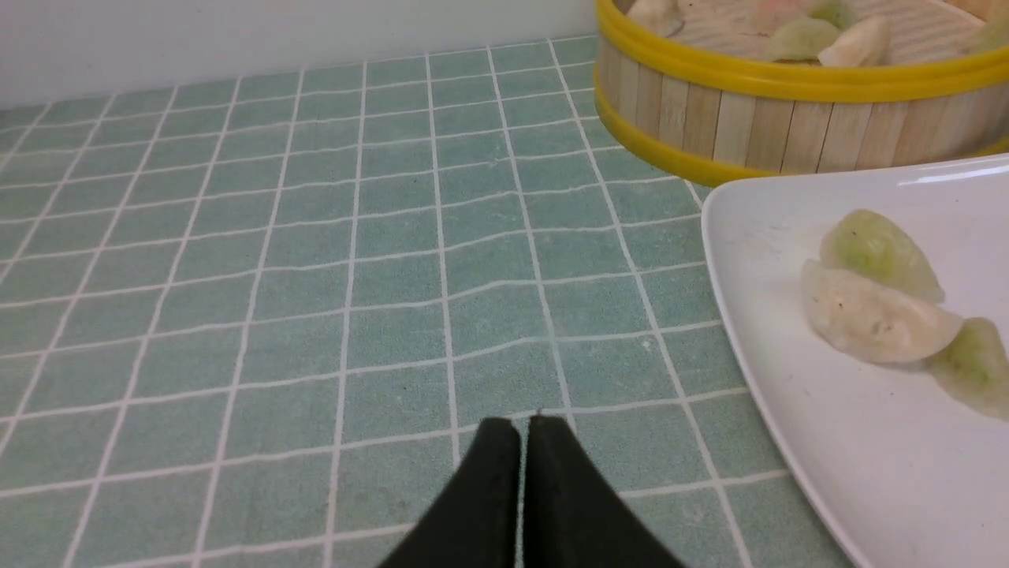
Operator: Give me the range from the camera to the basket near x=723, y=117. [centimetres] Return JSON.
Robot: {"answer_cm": 36.9}
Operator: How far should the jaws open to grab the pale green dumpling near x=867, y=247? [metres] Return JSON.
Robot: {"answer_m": 0.026}
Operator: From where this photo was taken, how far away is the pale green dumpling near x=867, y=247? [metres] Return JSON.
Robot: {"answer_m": 0.310}
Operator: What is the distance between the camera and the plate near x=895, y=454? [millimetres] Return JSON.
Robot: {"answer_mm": 261}
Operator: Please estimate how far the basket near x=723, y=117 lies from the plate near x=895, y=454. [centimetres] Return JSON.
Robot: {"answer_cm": 18.7}
